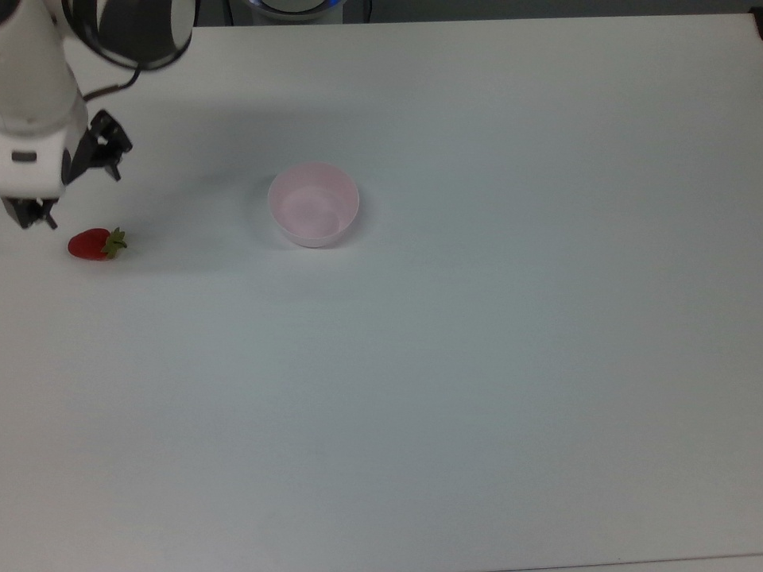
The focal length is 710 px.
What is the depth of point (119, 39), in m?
0.60
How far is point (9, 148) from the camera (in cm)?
63.0
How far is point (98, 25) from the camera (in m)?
0.59
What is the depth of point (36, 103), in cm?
59.7
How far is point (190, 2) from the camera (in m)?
0.61
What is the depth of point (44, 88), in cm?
58.4
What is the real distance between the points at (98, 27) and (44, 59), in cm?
5.8
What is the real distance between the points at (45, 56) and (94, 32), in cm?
5.6
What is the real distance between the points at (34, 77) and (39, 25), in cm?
4.3
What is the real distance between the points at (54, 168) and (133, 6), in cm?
16.2
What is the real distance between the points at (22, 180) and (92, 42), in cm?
13.7
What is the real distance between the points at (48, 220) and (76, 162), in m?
0.12
